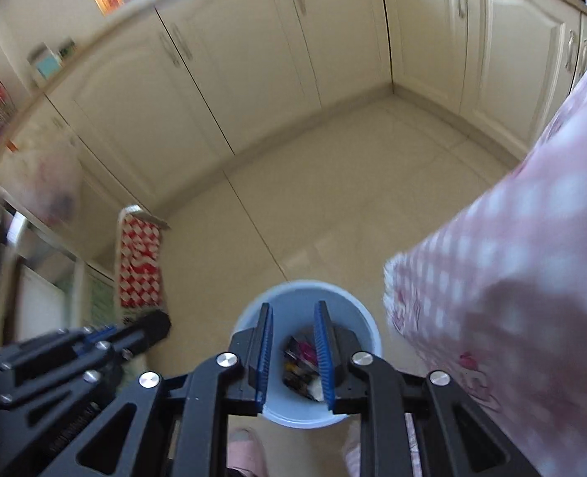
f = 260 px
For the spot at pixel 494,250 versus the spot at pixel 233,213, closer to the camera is the spot at pixel 494,250.
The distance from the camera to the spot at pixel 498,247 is nine centimetres.
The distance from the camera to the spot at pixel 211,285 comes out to seventy-eight centimetres.
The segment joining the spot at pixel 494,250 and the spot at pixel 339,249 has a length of sixty-six centimetres.
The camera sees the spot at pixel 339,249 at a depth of seventy-four centimetres.
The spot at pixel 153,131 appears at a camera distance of seventy-three centimetres.
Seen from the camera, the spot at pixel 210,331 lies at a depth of seventy centimetres.
